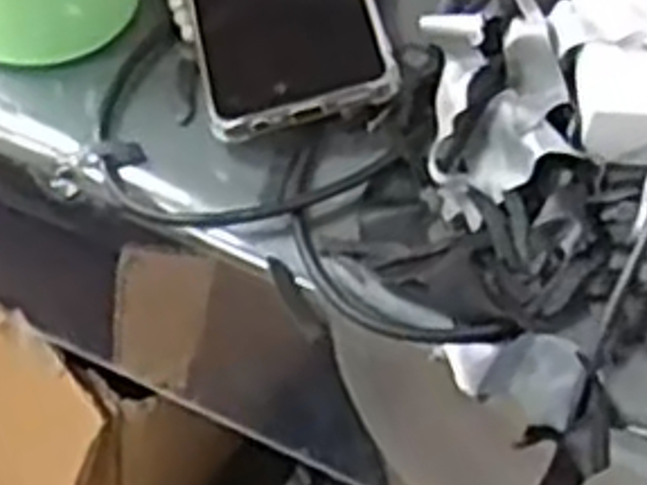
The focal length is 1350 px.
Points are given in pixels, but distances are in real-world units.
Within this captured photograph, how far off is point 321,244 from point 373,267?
0.02 meters

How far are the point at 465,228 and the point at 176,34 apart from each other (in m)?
0.17

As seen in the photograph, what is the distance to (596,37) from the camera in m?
0.56

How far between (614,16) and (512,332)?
15.0 cm

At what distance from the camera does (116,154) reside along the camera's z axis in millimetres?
552

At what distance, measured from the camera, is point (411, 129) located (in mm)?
560

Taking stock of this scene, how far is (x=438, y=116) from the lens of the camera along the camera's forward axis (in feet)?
1.82

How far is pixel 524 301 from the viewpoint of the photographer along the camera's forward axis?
50.9 centimetres

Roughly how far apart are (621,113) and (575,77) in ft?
0.12

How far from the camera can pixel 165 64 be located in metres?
0.59

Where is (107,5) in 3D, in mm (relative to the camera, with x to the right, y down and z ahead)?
(-94, -104, 601)

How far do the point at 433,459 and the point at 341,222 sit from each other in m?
0.50

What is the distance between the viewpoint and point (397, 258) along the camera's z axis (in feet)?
1.70

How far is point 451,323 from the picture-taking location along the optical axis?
20.04 inches

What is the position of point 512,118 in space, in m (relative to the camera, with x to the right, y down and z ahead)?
(0.077, -0.051, 0.546)

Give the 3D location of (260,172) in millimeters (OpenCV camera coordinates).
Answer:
(-26, -29, 567)

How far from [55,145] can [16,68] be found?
55mm

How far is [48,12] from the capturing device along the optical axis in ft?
1.93
